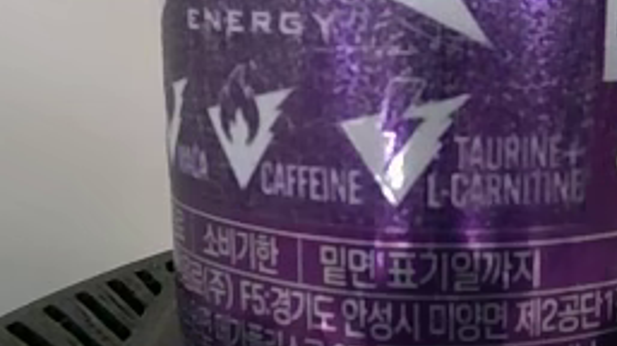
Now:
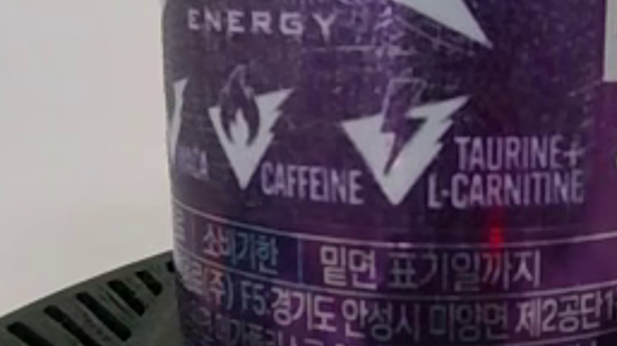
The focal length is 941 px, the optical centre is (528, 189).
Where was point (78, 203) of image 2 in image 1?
hidden
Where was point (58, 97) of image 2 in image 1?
hidden
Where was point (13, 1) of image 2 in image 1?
hidden
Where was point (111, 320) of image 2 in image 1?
on the gripper
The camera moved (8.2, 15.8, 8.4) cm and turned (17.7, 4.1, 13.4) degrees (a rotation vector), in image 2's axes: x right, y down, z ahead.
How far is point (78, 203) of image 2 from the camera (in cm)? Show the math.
Same point in image 1: hidden, so can't triangulate
Depth ≈ 25.2 cm
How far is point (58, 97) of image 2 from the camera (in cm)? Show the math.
Same point in image 1: hidden, so can't triangulate
Depth ≈ 23.9 cm
